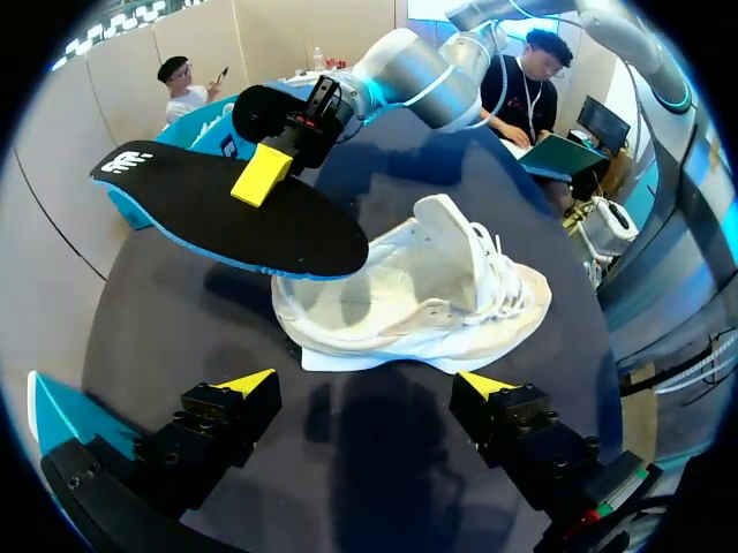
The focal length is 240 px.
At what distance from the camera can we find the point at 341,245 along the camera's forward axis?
147mm

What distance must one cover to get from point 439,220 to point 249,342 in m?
0.24

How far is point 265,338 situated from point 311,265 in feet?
0.57

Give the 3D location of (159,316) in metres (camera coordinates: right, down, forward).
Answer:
(-0.317, 0.053, 0.271)

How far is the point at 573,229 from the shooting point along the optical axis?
1297mm

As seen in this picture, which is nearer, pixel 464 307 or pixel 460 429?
pixel 464 307

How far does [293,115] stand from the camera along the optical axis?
0.526 feet

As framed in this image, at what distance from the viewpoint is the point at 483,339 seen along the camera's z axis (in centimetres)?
19.7

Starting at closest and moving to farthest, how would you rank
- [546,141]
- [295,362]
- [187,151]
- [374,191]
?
[187,151] → [295,362] → [374,191] → [546,141]

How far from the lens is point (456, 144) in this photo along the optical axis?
482 mm

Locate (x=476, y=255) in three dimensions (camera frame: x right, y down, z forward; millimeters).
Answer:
(55, -13, 112)

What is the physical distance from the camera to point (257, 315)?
0.896 feet

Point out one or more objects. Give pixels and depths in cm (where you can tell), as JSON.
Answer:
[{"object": "sneaker", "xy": [427, 300]}, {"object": "insole", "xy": [232, 212], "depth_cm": 11.6}]

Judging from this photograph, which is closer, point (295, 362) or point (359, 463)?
point (359, 463)

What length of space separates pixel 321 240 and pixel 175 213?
0.284 ft

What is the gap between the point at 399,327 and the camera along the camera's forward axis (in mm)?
161

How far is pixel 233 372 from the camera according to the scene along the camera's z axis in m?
0.23

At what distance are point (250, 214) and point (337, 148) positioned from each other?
16.92 inches
